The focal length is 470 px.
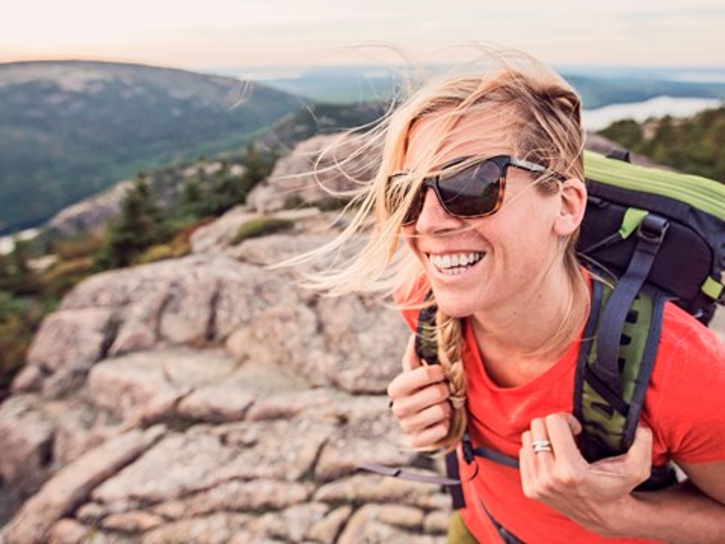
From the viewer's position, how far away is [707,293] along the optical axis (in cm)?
190

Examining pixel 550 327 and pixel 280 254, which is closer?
pixel 550 327

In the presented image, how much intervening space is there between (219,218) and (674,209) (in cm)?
1613

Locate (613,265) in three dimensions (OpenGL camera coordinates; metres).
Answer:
(1.09, 0.03, -2.03)

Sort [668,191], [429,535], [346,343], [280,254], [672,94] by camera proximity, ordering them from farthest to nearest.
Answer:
[672,94], [280,254], [346,343], [429,535], [668,191]

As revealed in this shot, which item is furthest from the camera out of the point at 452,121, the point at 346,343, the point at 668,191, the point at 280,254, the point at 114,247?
the point at 114,247

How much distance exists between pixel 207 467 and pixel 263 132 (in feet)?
12.1

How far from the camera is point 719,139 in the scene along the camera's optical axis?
71.1 ft

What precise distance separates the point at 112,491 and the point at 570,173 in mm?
5431

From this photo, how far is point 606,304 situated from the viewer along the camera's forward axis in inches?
71.2

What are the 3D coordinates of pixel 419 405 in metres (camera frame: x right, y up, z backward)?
(0.26, -0.61, -2.13)

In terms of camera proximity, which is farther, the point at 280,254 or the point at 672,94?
the point at 672,94

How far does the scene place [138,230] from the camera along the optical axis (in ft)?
56.2

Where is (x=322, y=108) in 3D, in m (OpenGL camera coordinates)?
(-0.26, 1.05, -2.99)

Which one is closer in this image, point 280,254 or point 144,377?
point 144,377

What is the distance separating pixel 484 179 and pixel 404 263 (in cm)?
99

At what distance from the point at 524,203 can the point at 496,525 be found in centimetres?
173

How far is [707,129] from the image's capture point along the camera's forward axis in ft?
80.1

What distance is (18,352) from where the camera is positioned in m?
9.02

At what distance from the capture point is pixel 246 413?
583 centimetres

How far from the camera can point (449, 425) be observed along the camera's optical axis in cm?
214

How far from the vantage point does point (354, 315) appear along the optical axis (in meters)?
7.00

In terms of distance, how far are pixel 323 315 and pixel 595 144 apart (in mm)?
17648
